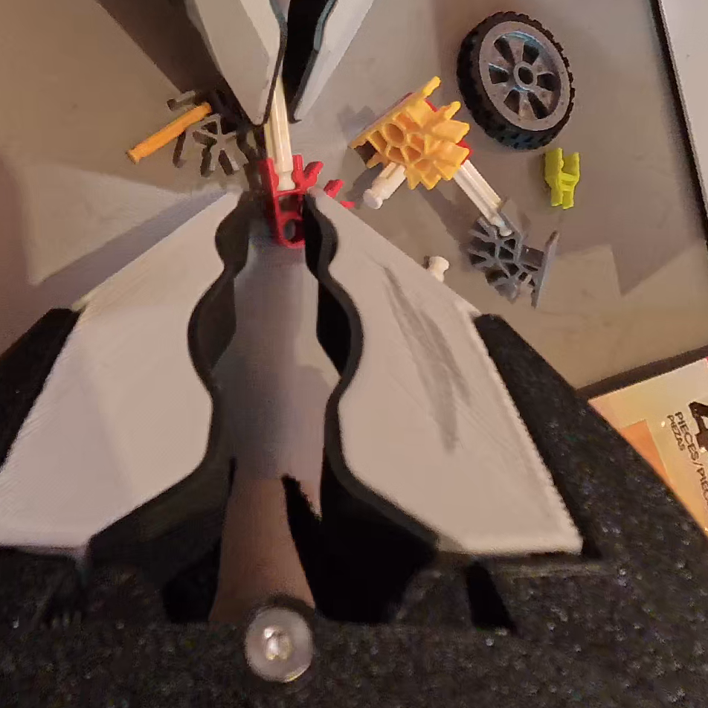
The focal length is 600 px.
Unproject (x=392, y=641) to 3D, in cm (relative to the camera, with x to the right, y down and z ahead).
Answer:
(0.2, 2.4, 5.7)

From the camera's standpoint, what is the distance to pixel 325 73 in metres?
0.134

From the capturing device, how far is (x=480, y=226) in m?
0.190

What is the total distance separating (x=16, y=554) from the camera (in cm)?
6.3

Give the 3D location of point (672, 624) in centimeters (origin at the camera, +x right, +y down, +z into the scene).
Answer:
(2.9, 2.4, 6.6)

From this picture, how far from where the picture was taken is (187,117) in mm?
141

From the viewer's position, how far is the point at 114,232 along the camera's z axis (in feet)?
0.445

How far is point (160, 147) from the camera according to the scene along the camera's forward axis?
0.462ft

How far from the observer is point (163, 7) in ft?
0.464

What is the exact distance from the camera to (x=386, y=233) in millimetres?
174

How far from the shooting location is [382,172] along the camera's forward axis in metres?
0.161
